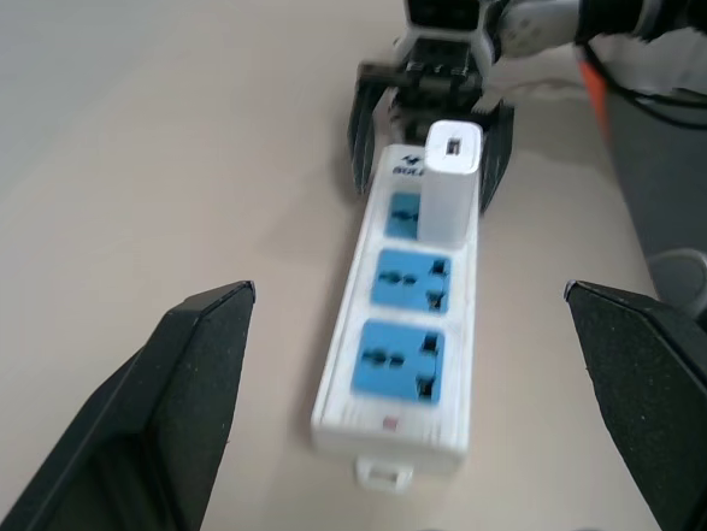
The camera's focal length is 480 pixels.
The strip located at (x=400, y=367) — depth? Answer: 18 cm.
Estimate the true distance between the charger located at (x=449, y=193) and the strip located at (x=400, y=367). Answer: 8 cm.
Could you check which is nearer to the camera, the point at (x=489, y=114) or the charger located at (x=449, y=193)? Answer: The charger located at (x=449, y=193).
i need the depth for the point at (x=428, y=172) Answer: 20 cm.
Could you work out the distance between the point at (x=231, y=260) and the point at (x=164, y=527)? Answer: 20 cm.
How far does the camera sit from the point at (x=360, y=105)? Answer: 29 cm.
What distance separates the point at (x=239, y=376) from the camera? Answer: 9 cm.
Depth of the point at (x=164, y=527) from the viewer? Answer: 7 cm.
